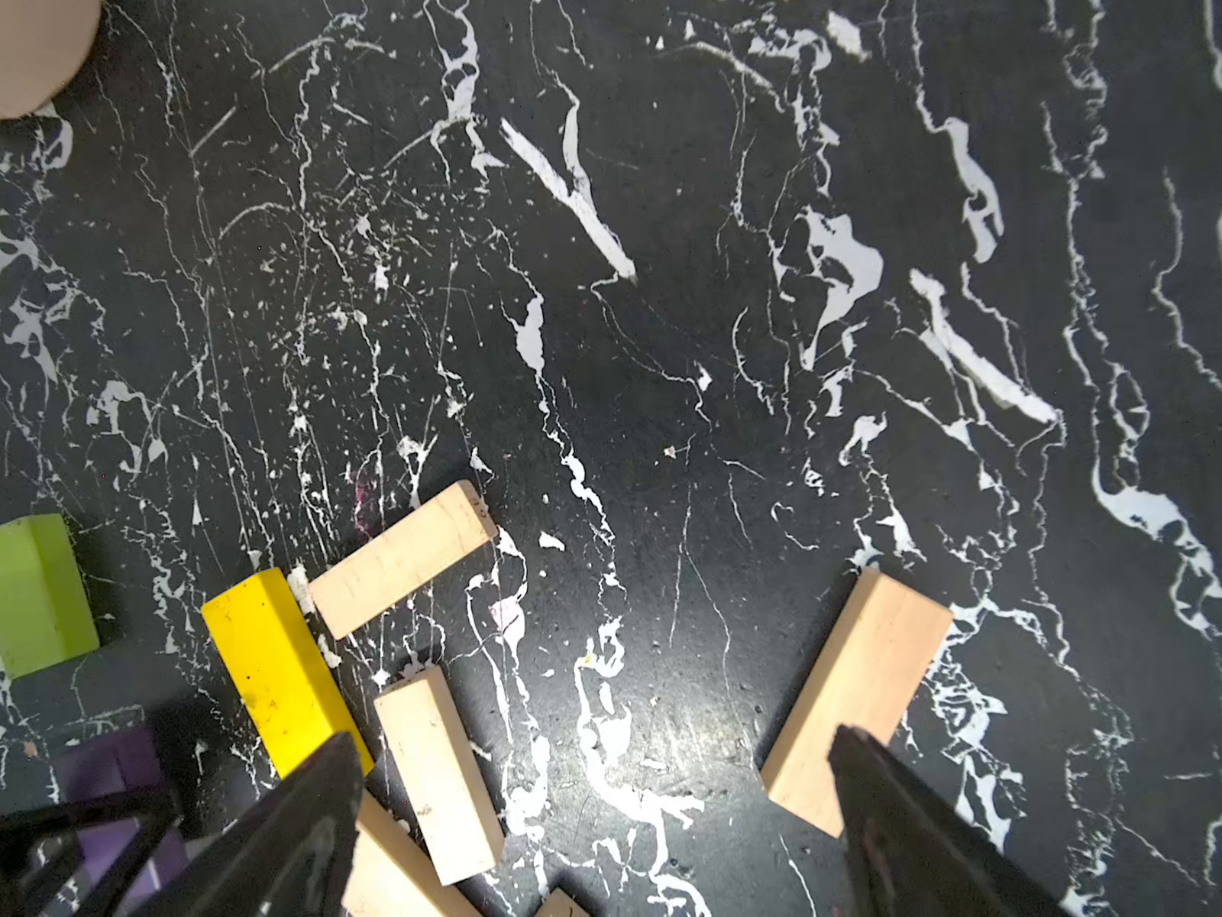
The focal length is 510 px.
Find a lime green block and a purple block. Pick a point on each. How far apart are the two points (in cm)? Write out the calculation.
Lime green block: pixel (35, 597), depth ≈ 21.8 cm
Purple block: pixel (106, 766), depth ≈ 19.8 cm
Offset in the image plane ≈ 7.5 cm
Depth offset = 21.8 − 19.8 = 2.0 cm
Distance = √(offset in the image plane² + depth offset²) = √(7.5² + 2.0²) = 7.8 cm
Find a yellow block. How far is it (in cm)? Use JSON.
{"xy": [253, 619], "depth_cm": 21.0}
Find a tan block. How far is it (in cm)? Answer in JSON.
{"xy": [427, 740], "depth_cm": 20.5}
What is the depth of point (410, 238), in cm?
21.6
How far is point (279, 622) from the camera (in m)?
0.210
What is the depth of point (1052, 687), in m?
0.196
